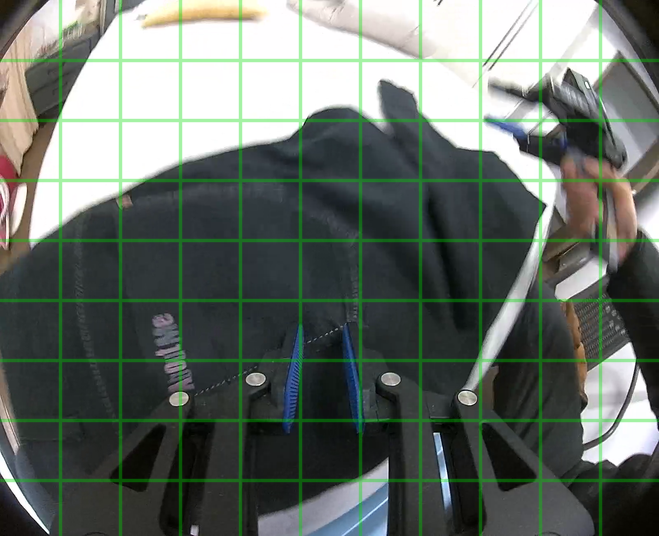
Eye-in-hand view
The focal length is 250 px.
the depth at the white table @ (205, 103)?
about 26.1 cm

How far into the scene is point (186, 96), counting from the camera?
about 25.7 cm

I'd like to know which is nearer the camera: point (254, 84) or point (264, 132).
point (264, 132)

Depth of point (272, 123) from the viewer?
about 27.9 cm

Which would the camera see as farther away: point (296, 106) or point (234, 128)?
point (296, 106)

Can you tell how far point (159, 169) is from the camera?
about 19.6 cm

